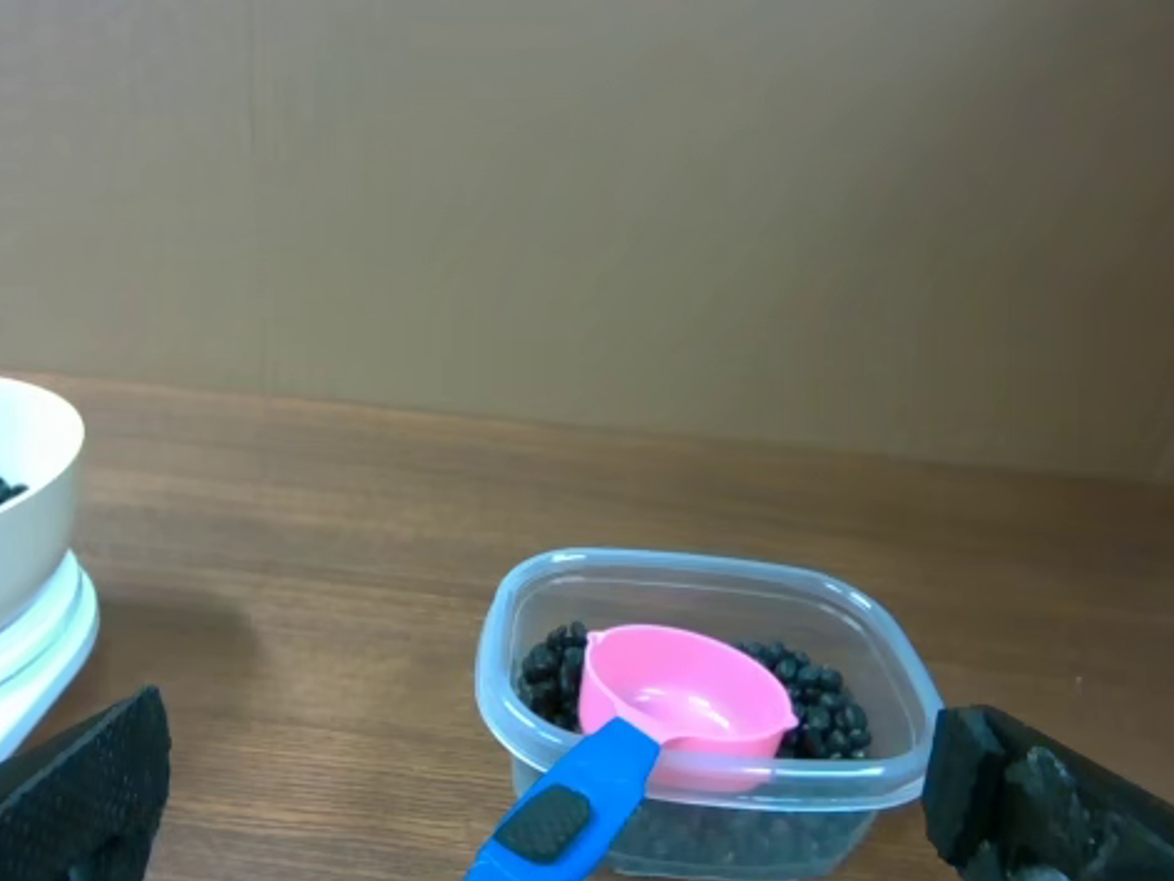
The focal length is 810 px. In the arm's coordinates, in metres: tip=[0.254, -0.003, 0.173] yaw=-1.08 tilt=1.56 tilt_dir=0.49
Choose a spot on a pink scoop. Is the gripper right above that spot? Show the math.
Pink scoop: at (665, 680)
Going straight down, the gripper lands: below the image
Error right in the image ≈ 0.053 m
Error up in the image ≈ 0.171 m
Image right, in the arm's axes = (cos(yaw), sin(yaw)) = (cos(-1.08), sin(-1.08)) = (0.471, -0.882)
Image up, in the arm's axes = (-sin(yaw), cos(yaw)) = (0.882, 0.471)
Move = error right · image right + error up · image up = 0.053 · (0.471, -0.882) + 0.171 · (0.882, 0.471) = (0.176, 0.034) m
Goal = tip + move = (0.254, -0.003) + (0.176, 0.034) = (0.430, 0.031) m
Distance to move = √(0.176² + 0.034²) = 0.179 m
Lined up (within 0.02 m)? 0.179 ≥ 0.02, so no
